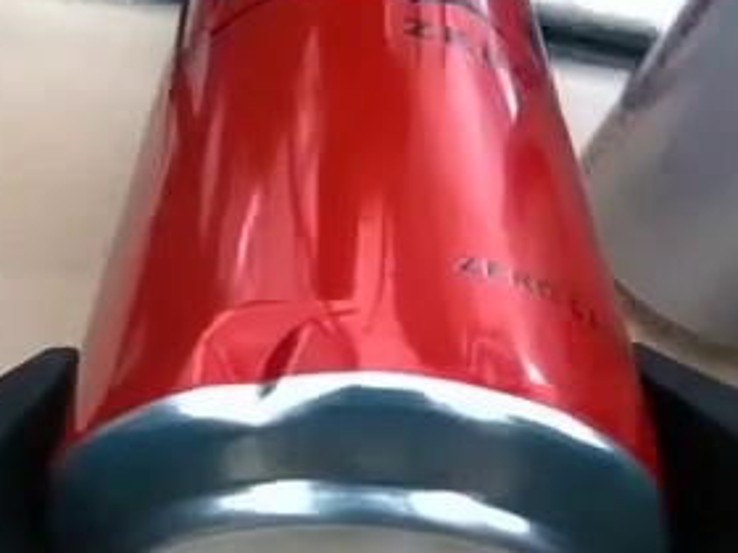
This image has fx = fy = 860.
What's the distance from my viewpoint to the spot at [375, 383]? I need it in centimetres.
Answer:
6.9 centimetres
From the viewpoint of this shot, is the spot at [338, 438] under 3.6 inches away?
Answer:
yes
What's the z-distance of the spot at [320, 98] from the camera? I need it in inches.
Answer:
3.5 inches
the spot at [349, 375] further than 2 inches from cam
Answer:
yes
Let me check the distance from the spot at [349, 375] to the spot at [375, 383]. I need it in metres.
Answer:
0.002 metres
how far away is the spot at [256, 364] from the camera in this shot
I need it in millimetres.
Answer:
71 millimetres
